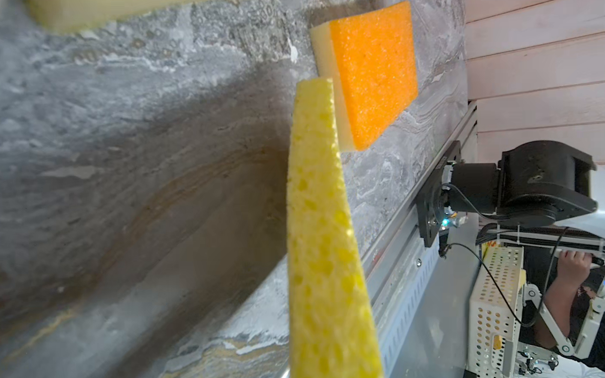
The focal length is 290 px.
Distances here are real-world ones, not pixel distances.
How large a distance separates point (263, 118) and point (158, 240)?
2.62 inches

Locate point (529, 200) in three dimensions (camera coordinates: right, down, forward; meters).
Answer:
(0.248, 0.012, 0.296)

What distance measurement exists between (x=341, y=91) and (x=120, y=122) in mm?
110

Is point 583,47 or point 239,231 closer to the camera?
point 239,231

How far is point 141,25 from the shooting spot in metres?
0.098

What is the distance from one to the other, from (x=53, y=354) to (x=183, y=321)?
3.7cm

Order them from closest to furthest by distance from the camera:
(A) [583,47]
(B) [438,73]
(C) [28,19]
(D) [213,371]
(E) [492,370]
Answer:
(C) [28,19] → (D) [213,371] → (B) [438,73] → (A) [583,47] → (E) [492,370]

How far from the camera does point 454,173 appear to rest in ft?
1.208

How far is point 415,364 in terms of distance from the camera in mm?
334

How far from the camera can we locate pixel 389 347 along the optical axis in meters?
0.266

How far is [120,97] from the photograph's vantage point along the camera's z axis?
0.095 m

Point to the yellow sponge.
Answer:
(329,266)

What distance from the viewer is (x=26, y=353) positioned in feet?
0.264

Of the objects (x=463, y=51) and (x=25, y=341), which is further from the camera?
(x=463, y=51)

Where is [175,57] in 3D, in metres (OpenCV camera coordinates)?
(-0.044, -0.043, 0.106)

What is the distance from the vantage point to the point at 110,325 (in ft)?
0.310

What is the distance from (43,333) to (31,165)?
42 mm

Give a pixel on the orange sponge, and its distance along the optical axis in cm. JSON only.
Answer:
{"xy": [373, 70], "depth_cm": 18.2}

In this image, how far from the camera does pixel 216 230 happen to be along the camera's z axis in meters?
0.121
